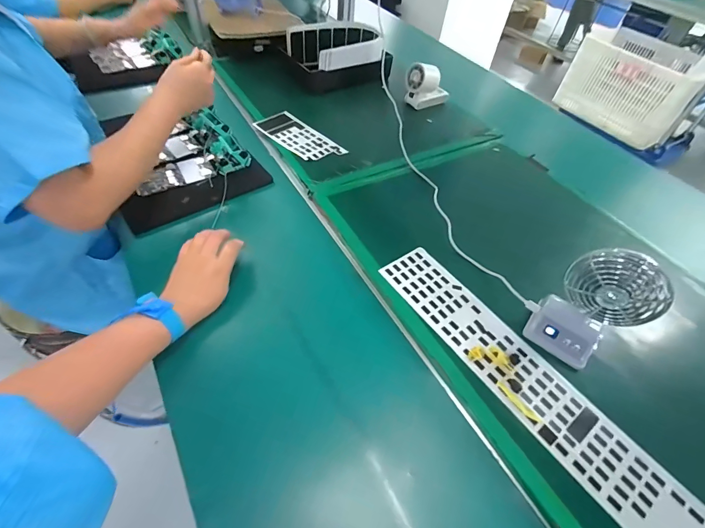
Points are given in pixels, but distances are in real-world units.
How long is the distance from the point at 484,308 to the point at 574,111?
7.433 ft

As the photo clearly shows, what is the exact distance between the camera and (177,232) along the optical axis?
0.587 m

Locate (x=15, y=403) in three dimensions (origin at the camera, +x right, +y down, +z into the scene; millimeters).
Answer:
(-270, 112, 284)

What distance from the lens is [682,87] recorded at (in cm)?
167.5

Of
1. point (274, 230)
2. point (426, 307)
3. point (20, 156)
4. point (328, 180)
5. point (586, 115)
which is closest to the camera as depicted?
point (20, 156)

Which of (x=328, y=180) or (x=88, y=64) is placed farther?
(x=88, y=64)

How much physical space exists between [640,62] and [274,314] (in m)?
2.296

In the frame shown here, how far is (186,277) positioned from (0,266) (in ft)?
1.096

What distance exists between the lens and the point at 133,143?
0.472 meters

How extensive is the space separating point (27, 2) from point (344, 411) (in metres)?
1.311

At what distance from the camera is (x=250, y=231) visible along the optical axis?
0.590 m

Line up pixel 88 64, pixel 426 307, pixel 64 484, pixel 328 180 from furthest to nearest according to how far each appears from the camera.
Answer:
pixel 88 64
pixel 328 180
pixel 426 307
pixel 64 484

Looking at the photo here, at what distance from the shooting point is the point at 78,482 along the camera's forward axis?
247mm

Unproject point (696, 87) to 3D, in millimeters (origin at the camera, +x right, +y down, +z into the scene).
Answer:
(1612, -825, 1622)

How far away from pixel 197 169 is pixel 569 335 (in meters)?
0.657

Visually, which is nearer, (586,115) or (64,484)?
(64,484)

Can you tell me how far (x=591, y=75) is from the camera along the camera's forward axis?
1.985 meters

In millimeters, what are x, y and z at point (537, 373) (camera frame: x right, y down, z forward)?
(237, 140, 449)

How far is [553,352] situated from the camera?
1.513 feet

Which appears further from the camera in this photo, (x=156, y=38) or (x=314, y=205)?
(x=156, y=38)

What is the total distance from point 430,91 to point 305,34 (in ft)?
1.109

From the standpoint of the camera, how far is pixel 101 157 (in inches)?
16.84

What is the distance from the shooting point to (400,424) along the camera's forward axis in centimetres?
43.3
